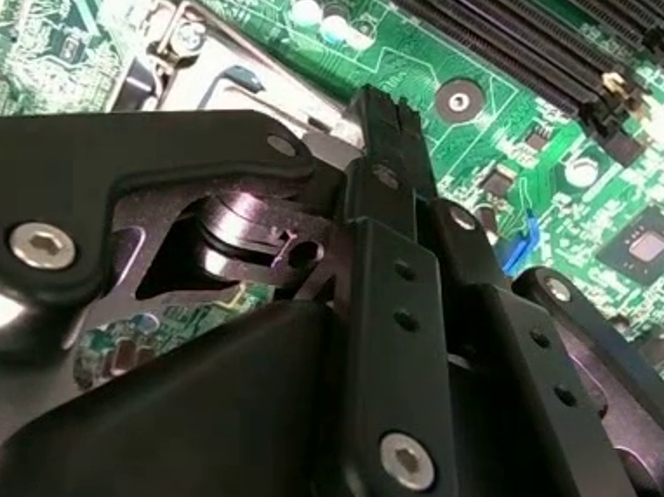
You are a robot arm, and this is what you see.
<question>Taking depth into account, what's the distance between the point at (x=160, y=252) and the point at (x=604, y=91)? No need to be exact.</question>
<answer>Approximately 11 cm.</answer>
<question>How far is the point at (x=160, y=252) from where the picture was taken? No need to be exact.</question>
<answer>Approximately 12 cm.</answer>
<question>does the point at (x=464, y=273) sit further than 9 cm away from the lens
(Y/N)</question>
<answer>Y.</answer>
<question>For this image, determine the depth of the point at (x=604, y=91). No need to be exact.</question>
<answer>Approximately 16 cm.</answer>
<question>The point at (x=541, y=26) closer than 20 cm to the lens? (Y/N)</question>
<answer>Y.</answer>
